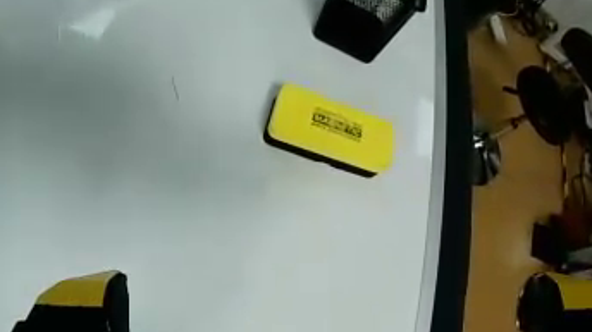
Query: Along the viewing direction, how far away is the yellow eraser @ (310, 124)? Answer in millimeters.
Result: 296 mm.
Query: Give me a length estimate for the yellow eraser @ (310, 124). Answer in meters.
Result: 0.108 m.
